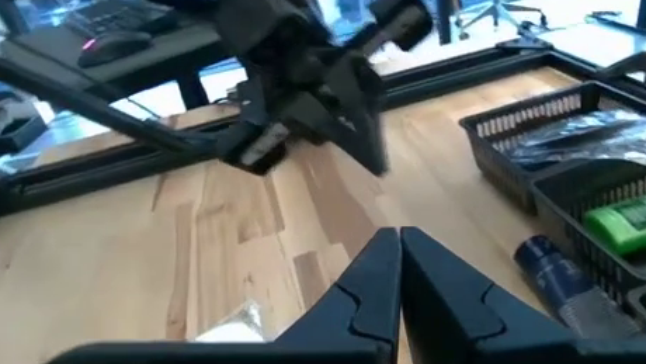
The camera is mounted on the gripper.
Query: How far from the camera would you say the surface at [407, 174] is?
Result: 45.7 centimetres
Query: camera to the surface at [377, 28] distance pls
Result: 30.5 centimetres
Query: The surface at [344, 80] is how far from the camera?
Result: 30.3 centimetres
